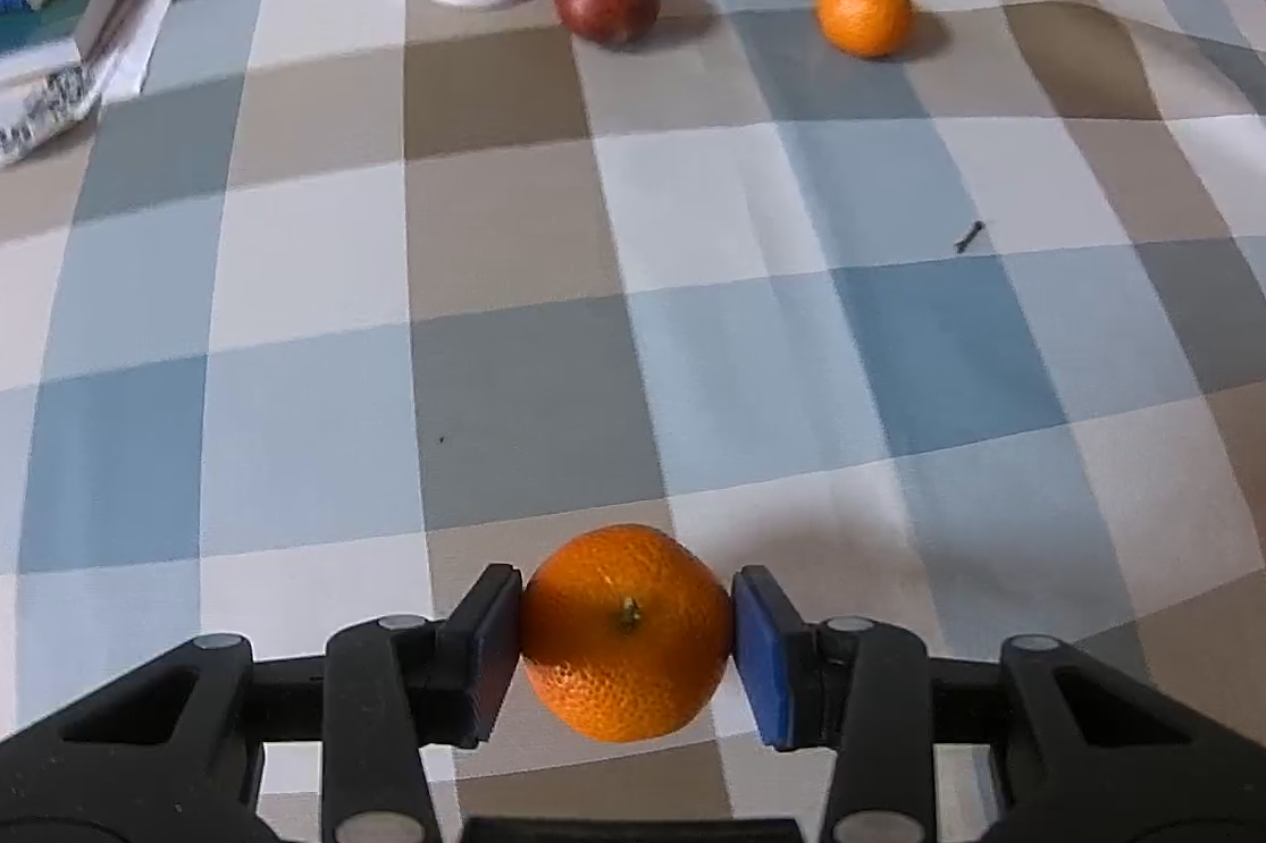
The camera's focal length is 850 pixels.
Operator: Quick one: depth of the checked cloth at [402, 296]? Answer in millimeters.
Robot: 244 mm.
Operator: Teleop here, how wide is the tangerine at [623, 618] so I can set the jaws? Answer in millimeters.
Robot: 38 mm.
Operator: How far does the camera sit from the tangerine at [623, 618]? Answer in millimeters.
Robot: 137 mm.
